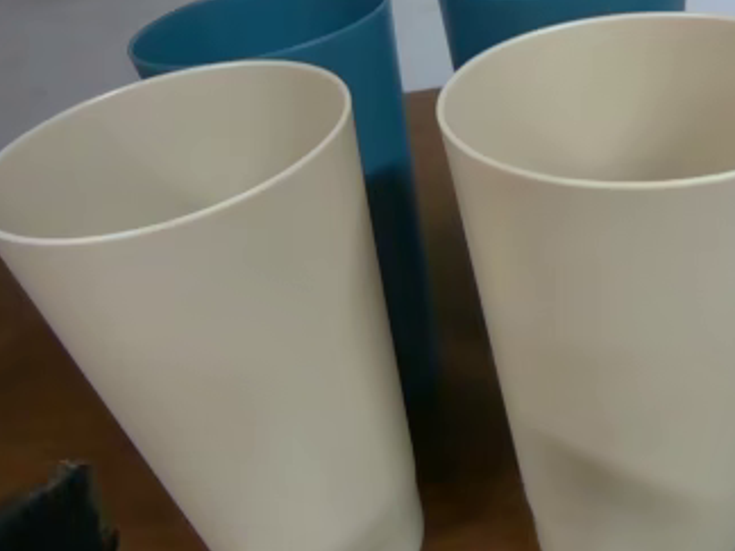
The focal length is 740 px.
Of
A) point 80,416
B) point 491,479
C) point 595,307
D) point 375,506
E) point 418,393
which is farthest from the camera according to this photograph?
point 80,416

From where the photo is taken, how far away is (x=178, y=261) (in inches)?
5.92

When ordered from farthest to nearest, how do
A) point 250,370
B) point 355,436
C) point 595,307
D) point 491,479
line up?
point 491,479
point 355,436
point 250,370
point 595,307

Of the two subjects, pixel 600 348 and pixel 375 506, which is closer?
pixel 600 348

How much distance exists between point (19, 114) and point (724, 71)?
1.930 feet

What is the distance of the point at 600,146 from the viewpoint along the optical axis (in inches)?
7.94

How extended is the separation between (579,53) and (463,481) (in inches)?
6.65

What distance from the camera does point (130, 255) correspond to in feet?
0.488

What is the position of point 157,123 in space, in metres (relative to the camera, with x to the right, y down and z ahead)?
(-0.059, -0.044, 0.218)

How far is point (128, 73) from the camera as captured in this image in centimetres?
59.1

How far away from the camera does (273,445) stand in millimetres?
188

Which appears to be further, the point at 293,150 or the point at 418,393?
the point at 418,393

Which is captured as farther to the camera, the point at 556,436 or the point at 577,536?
the point at 577,536

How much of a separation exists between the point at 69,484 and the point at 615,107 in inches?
6.37

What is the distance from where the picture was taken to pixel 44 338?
427mm

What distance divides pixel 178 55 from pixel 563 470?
0.195m

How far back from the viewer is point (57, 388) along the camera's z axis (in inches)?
15.32

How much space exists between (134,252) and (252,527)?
0.317ft

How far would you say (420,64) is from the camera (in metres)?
0.556

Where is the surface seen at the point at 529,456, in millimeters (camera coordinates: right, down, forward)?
(45, 50, 201)

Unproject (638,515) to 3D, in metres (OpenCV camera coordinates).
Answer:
(0.071, 0.063, 0.189)

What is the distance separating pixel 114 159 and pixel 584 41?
134 mm

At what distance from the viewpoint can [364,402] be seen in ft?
0.654
